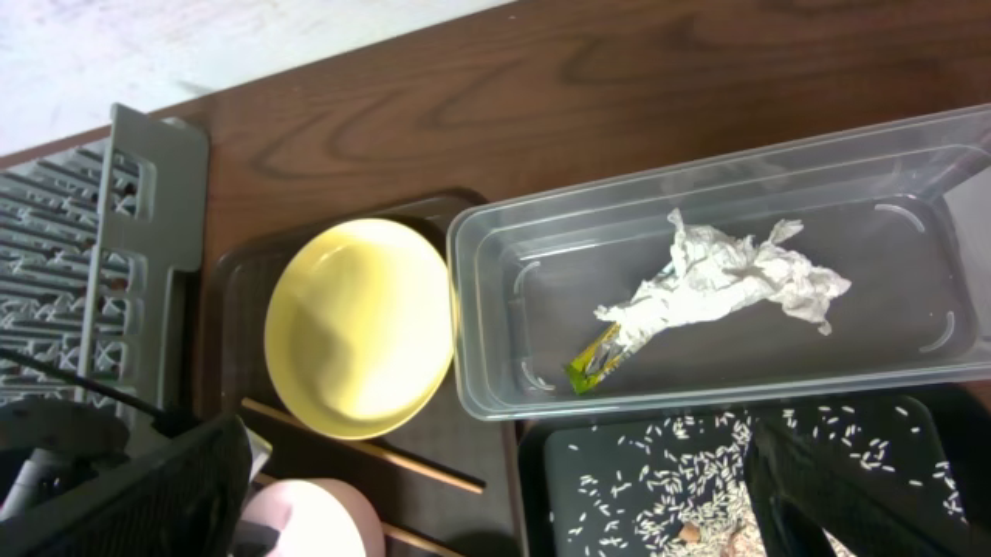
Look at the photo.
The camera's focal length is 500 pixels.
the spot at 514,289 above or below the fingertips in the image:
above
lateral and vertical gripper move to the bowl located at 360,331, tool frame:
left by 11.7 centimeters / down by 15.6 centimeters
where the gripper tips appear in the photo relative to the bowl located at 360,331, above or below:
below
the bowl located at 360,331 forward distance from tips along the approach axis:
30.8 centimeters
